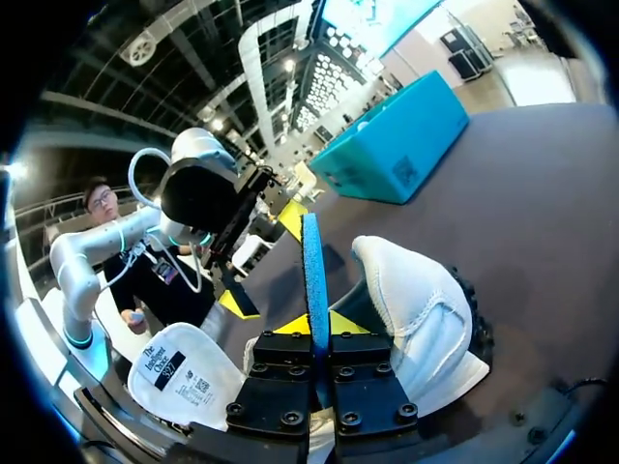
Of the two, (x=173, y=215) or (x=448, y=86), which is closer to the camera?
(x=173, y=215)

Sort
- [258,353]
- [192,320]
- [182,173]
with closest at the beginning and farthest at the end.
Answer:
[258,353] → [182,173] → [192,320]

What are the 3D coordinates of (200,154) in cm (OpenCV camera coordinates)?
(-17.1, -11.7, 22.9)

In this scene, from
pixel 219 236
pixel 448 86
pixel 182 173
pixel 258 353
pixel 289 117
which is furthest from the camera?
pixel 289 117

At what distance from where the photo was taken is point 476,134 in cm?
27.1

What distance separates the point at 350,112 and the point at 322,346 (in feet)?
24.887

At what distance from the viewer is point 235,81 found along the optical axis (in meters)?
4.586

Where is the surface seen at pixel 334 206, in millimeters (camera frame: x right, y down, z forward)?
(34, -96, 616)

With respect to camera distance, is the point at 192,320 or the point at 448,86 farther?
the point at 192,320

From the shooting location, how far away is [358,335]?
0.270 ft

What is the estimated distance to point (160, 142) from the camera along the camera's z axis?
4160 millimetres

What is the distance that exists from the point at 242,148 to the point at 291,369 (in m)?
8.227

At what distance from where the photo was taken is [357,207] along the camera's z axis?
468 mm

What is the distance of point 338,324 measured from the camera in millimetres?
93

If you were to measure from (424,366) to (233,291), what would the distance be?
171mm

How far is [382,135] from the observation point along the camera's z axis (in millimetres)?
281

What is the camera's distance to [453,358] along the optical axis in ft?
0.236

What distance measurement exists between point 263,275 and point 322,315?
0.651 metres

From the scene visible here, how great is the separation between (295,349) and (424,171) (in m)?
0.345

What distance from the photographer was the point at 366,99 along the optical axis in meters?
5.657

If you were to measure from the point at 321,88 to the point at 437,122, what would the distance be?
777.4cm

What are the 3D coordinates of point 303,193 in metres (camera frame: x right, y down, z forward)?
(-0.288, -0.636, 2.893)

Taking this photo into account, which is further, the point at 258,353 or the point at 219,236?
the point at 219,236
